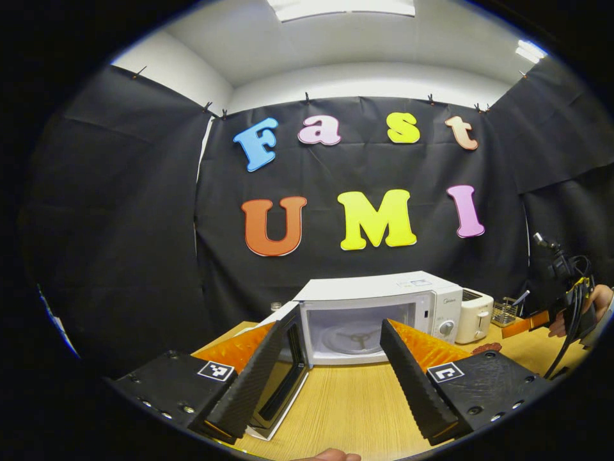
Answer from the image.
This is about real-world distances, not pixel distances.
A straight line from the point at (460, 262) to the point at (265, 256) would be 89.8 cm long.
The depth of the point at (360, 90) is 101.1 cm.
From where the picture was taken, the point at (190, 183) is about 87.8 cm away.
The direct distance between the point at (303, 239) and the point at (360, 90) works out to 113.9 cm.
